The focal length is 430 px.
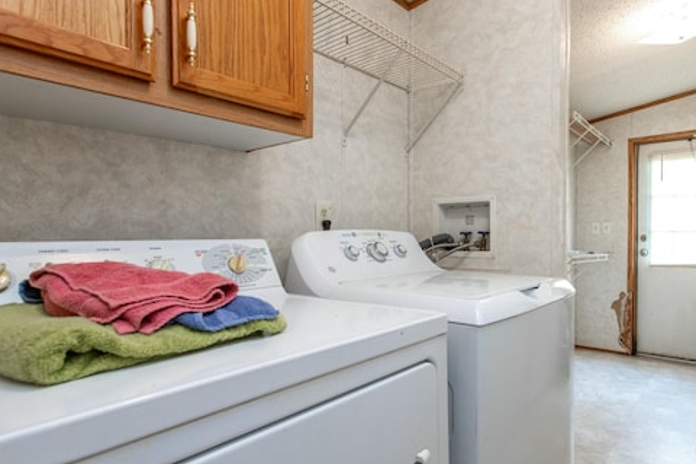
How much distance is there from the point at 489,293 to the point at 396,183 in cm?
114

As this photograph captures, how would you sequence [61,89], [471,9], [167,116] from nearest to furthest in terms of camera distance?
1. [61,89]
2. [167,116]
3. [471,9]

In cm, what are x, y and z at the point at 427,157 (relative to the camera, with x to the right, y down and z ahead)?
(40, -37, 211)

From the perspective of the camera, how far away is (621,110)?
397 cm

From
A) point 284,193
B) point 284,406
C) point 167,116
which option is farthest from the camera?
point 284,193

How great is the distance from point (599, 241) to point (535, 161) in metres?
2.97

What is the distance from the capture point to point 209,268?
1.22 metres

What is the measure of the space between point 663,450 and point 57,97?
3081 mm

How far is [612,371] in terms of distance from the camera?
11.4 feet

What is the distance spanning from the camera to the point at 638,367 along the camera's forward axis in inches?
140

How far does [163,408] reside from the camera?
1.58 feet

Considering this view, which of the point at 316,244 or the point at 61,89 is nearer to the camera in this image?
the point at 61,89

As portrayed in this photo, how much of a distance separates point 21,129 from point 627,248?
4486mm

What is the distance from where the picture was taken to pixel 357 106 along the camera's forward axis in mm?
1908

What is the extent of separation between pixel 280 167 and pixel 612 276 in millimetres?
3775

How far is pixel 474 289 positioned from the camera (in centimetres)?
114

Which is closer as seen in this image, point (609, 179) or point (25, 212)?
point (25, 212)

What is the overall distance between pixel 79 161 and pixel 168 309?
0.77 meters

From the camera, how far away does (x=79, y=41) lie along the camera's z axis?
86 centimetres

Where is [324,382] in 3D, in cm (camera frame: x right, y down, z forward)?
(-3, 22, 64)

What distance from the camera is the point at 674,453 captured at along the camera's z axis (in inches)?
86.3

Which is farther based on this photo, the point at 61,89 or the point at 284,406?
the point at 61,89

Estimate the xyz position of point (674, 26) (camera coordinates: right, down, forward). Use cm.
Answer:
(192, -120, 236)
